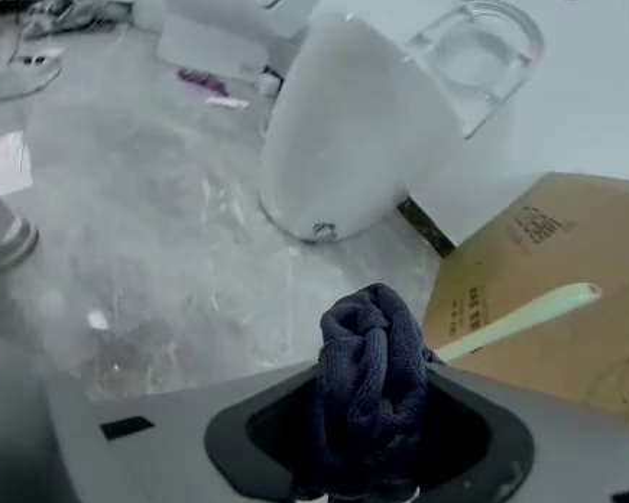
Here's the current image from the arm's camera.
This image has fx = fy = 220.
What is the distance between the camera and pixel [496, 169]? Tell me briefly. Depth: 0.677 metres.
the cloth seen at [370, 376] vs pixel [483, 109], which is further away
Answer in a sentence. Pixel [483, 109] lies farther out.
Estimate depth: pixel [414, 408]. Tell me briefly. Somewhere near 0.070 metres.
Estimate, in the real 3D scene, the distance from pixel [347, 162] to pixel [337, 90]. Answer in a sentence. The distance is about 0.122 metres.
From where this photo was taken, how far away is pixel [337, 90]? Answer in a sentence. Its depth is about 0.275 metres.
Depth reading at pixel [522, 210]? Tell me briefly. Roughly 0.512 metres from the viewpoint.
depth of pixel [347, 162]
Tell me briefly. 0.366 metres from the camera.
